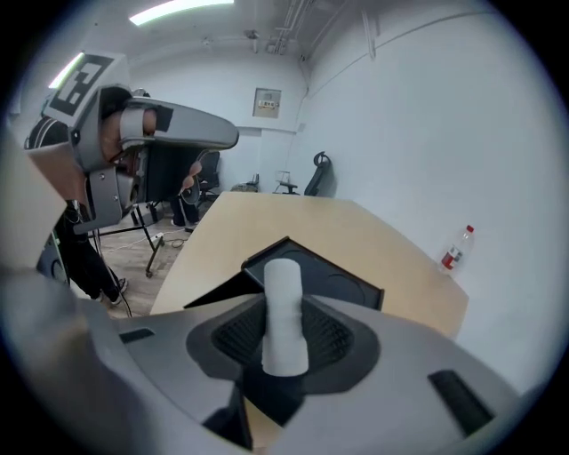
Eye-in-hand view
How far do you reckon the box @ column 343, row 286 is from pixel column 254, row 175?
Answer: About 2875 mm, straight-line.
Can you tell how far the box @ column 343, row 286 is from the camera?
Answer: Approximately 227 mm.
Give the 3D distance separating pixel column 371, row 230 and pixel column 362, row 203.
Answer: That's roughly 442 mm.
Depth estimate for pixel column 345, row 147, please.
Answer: It's about 1129 mm away.
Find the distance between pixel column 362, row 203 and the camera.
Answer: Pixel column 362, row 203 sits about 970 mm away.
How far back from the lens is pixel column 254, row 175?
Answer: Around 2712 mm.
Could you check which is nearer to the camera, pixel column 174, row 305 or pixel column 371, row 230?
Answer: Looks like pixel column 174, row 305.
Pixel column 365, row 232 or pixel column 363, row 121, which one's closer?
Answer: It looks like pixel column 365, row 232 is nearer.
